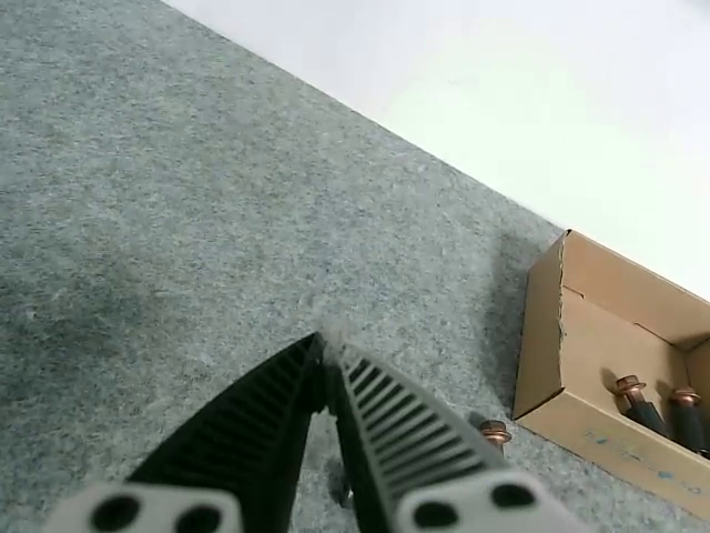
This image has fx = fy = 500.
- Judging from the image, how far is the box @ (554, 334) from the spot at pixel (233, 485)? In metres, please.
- 0.282 m.
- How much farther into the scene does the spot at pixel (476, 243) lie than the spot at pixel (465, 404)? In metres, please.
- 0.102 m.
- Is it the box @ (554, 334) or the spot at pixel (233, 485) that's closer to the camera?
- The spot at pixel (233, 485).
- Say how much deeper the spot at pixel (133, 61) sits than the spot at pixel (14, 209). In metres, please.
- 0.117 m.
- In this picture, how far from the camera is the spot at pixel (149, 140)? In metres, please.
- 0.358 m.
